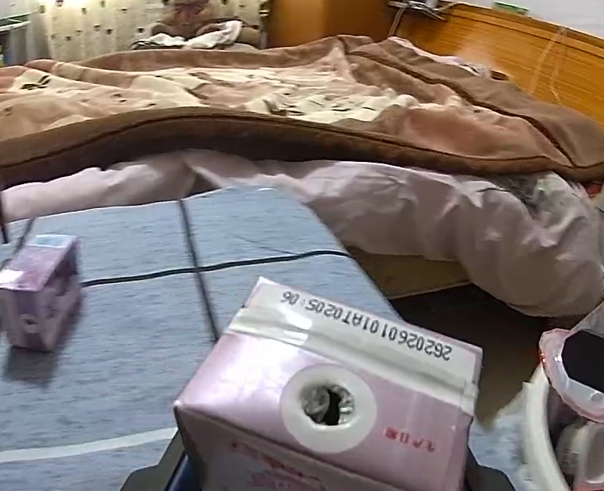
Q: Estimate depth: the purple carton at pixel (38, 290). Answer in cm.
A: Approximately 24.8 cm
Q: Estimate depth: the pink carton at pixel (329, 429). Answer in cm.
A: Approximately 7.5 cm
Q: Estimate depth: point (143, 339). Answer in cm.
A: Approximately 28.9 cm
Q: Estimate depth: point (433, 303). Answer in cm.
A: Approximately 98.1 cm
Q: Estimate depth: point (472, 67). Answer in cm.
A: Approximately 156.2 cm
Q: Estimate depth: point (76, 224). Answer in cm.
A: Approximately 40.6 cm
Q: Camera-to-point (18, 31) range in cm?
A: Approximately 191.0 cm
